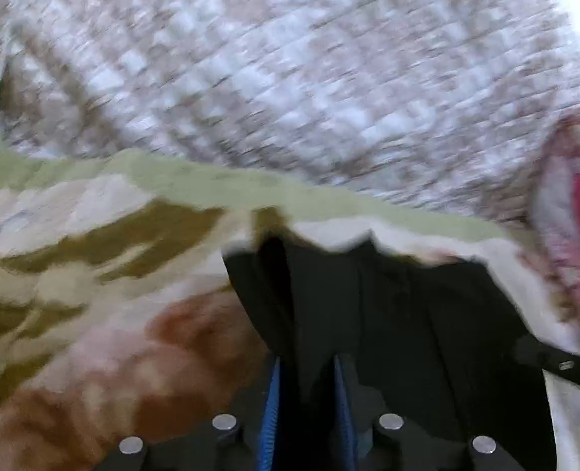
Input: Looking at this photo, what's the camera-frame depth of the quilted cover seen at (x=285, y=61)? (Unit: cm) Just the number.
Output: 30.1
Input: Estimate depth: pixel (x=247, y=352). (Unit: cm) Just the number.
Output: 17.1
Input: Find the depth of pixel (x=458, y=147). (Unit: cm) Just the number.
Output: 38.1
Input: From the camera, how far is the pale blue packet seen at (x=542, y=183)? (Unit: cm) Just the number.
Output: Can't see any pale blue packet.
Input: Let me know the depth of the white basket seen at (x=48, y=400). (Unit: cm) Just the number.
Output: Not visible.
